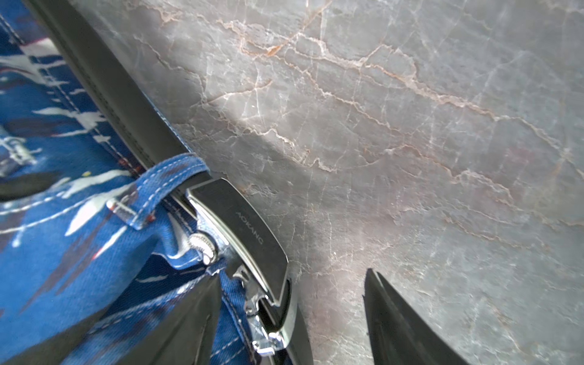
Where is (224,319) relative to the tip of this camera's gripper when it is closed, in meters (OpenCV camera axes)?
(-0.037, 0.024, 0.021)

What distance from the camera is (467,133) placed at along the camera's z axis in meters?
0.133

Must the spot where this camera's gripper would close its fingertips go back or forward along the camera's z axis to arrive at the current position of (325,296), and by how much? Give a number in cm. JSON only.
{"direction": "forward", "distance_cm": 4.8}

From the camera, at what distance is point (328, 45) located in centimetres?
12.9

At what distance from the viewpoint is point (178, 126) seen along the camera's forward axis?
135 millimetres

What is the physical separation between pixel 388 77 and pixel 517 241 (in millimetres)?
135

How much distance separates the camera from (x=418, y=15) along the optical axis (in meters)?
0.127

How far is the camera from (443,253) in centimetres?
14.0

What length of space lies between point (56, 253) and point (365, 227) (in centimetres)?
15.5

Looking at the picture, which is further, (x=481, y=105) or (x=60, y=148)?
(x=481, y=105)

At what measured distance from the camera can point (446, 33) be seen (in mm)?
128

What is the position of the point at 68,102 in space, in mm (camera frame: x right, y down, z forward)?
(-109, -36, 101)

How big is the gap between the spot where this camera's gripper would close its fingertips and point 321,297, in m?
0.060

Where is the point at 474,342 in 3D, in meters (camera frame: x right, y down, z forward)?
(0.132, 0.108, 0.145)

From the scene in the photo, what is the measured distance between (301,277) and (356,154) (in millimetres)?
87

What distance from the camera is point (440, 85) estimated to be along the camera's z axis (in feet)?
0.427

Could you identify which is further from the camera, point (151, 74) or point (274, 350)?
point (151, 74)

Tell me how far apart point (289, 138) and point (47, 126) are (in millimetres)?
118

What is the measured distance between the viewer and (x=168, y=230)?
0.090m

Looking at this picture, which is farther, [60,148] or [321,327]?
[321,327]

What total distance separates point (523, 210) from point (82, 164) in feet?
0.837

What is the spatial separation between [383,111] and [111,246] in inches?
6.10

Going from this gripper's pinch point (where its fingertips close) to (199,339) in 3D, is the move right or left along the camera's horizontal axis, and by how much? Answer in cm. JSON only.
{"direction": "left", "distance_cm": 3.2}

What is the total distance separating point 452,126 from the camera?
132mm

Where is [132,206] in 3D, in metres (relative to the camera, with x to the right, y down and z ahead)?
(-0.062, 0.010, 0.082)
